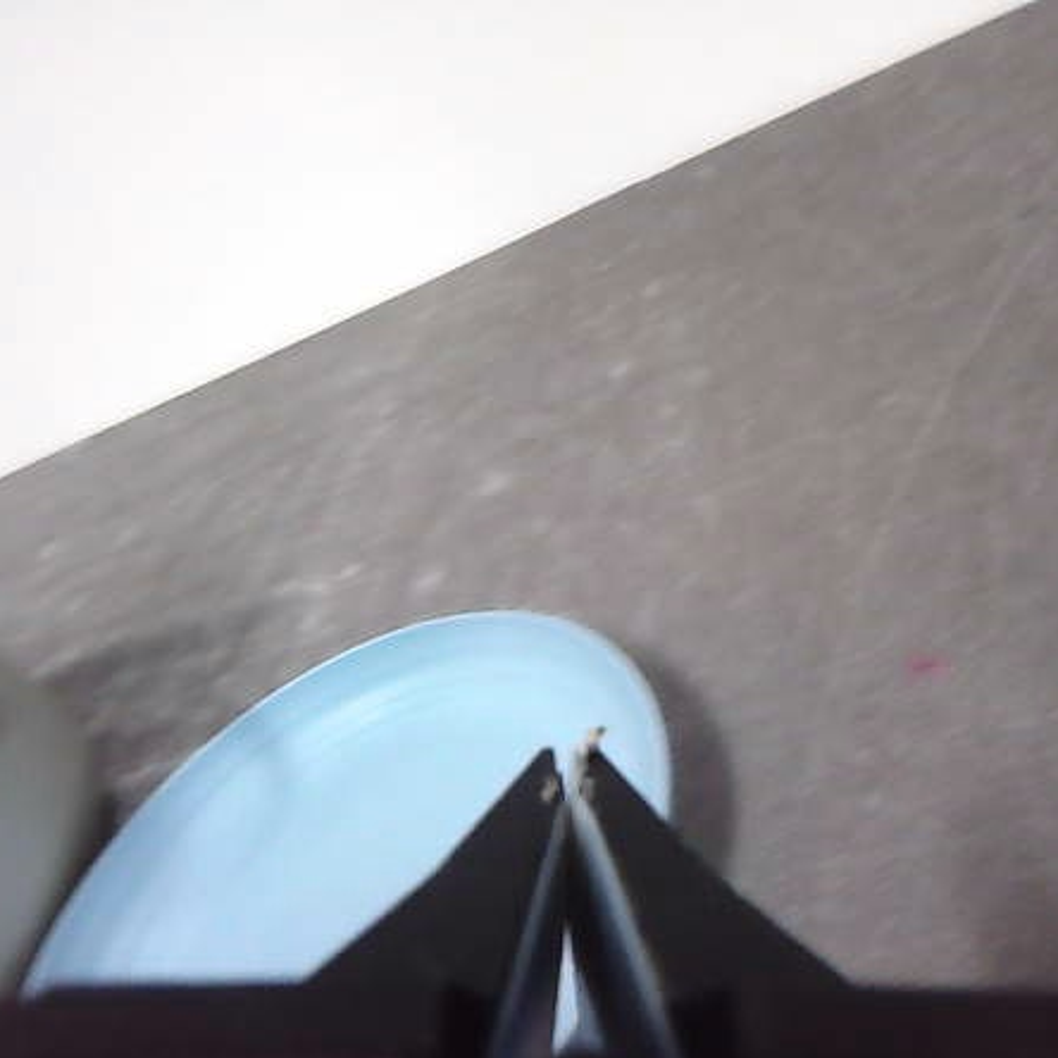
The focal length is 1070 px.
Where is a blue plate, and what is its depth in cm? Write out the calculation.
Position in the image: (337, 797)
Opposite edges: (46, 938), (637, 673)
Size in the image = √((637 - 46)² + (938 - 673)²) = 648 px
Physical size ≈ 19.6 cm
Distance from the camera = focal length × physical size / size in the image = 1070 × 19.6 / 648 = 32.4 cm
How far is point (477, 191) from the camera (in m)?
0.754
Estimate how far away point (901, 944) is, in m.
0.230
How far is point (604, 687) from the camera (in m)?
0.315
